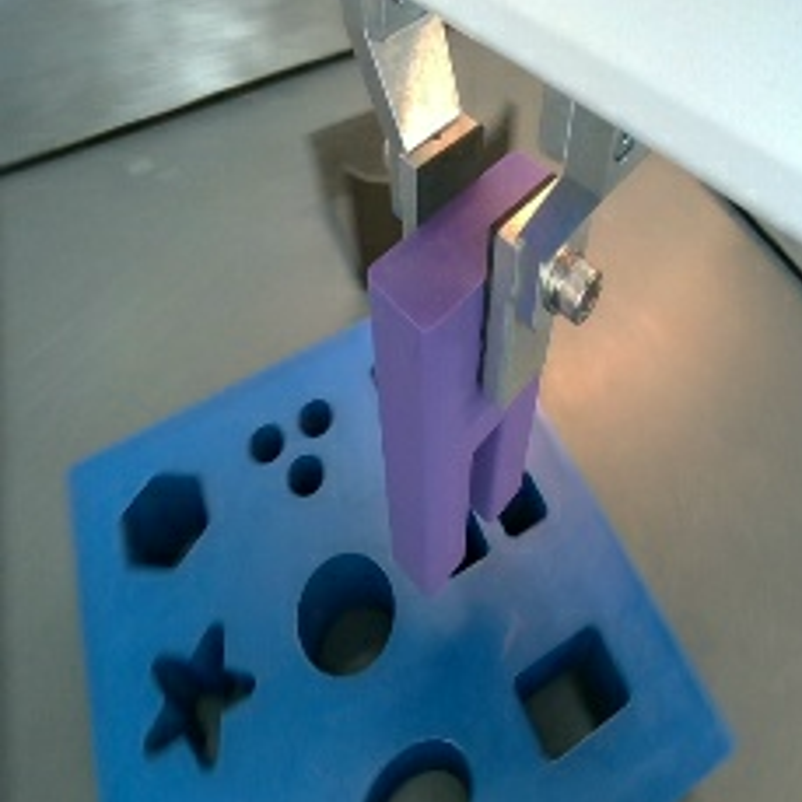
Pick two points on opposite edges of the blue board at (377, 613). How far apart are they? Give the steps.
True size ≈ 24.7 cm
Edge pixels: (85, 641), (646, 588)
Size in the image = √((646 − 85)² + (641 − 588)²) = 563 px
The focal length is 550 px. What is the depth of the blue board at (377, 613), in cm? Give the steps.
Distance = focal length × true size ÷ size in the image = 550 × 24.7 ÷ 563 = 24.1 cm
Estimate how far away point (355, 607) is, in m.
0.291
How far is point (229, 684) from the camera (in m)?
0.262
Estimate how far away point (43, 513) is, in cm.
32.1
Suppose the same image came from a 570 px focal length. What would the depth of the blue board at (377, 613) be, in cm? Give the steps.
Distance = focal length × true size ÷ size in the image = 570 × 24.7 ÷ 563 = 25.0 cm
